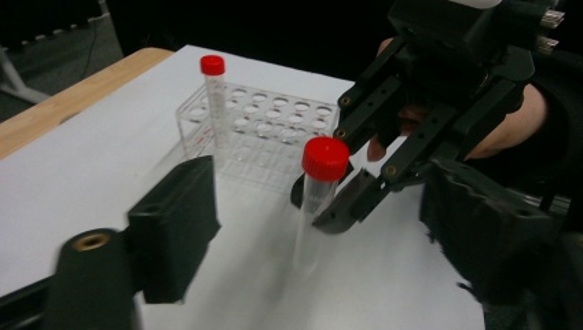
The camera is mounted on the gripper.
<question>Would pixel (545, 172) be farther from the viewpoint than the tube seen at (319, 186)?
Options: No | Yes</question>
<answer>Yes</answer>
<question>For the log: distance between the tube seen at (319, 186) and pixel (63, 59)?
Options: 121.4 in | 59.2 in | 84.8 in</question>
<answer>84.8 in</answer>
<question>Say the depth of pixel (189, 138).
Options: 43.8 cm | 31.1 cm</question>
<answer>31.1 cm</answer>
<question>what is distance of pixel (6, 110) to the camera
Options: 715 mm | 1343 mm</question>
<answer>1343 mm</answer>
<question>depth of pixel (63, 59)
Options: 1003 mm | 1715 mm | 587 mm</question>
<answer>1715 mm</answer>
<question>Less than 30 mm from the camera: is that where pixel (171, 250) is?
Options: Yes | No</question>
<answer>No</answer>
